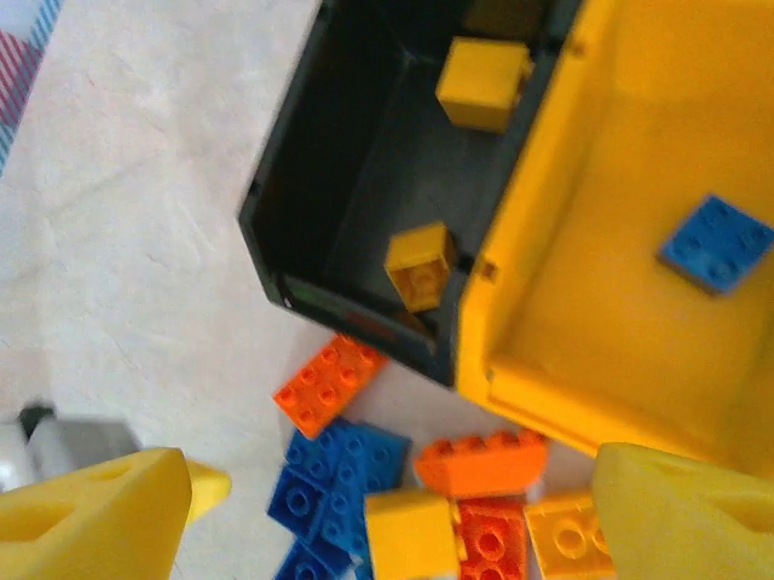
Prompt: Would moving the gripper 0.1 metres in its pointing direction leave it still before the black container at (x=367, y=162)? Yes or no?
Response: yes

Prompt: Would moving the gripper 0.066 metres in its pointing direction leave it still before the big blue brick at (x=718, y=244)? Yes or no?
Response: yes

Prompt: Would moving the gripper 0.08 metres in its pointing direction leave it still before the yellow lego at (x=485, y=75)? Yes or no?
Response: yes

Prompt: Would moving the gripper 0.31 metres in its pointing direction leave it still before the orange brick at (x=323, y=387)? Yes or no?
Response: no

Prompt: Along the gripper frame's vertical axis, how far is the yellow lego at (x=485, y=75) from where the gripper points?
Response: 0.065 metres up

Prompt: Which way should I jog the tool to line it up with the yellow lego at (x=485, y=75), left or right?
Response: right

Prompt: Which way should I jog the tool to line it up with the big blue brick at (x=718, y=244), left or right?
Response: right

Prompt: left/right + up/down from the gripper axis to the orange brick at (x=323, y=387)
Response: 0.034 metres to the left, then 0.090 metres down

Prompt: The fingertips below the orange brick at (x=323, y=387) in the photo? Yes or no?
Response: yes

